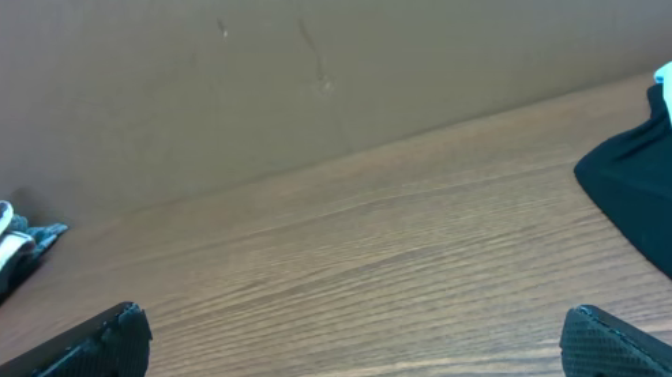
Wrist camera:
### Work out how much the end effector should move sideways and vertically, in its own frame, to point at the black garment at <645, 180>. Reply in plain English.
You'd move 0.241 meters to the right and 0.092 meters down.

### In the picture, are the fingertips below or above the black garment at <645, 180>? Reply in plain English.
The fingertips appear below the black garment at <645, 180> in the picture.

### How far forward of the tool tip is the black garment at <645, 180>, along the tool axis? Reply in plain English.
Close to 0.258 meters.

